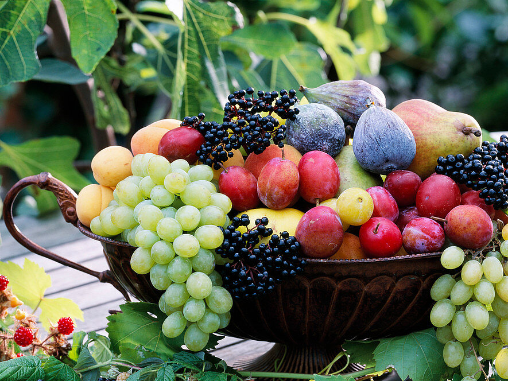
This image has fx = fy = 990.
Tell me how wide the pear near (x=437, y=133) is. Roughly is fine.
0.07 m
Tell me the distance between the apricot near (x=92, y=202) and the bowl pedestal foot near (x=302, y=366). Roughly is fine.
0.24 m
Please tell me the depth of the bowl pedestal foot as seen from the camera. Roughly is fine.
0.92 m
